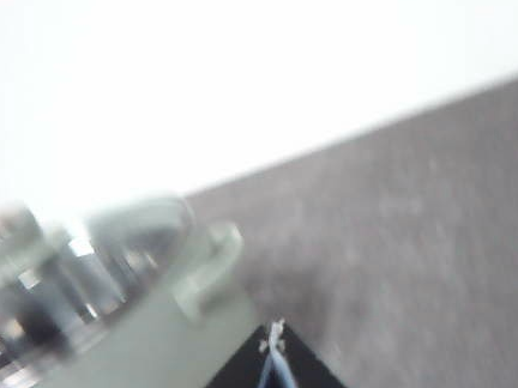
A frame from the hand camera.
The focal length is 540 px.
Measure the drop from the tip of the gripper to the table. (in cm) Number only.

18.5

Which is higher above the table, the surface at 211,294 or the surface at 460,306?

surface at 211,294

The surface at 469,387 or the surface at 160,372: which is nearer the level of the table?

surface at 469,387

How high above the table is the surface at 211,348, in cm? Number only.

7.1

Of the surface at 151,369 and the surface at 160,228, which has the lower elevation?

surface at 151,369

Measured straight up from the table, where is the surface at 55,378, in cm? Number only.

12.6

